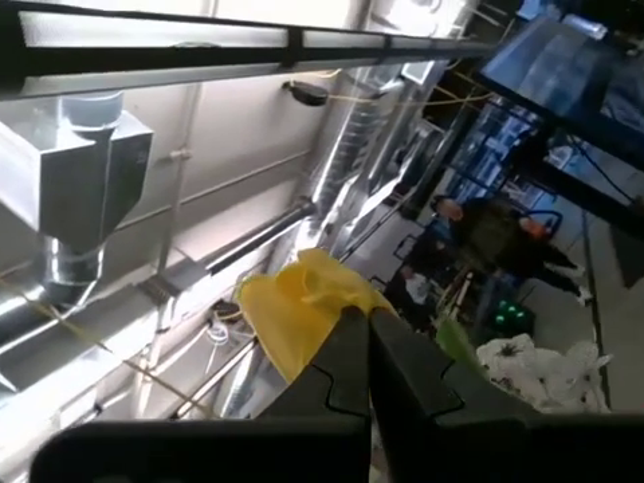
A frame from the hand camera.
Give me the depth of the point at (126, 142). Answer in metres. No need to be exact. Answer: Its depth is about 1.8 meters.
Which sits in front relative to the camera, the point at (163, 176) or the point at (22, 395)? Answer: The point at (22, 395) is nearer the lens.
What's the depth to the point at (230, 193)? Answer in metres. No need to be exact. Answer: It's 3.6 meters away.
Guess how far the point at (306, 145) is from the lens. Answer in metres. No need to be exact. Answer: The point at (306, 145) sits about 4.3 meters away.
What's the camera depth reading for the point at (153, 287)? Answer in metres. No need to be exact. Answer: Roughly 3.1 meters from the viewpoint.
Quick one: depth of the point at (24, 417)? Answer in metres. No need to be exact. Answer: Maybe 2.4 meters.
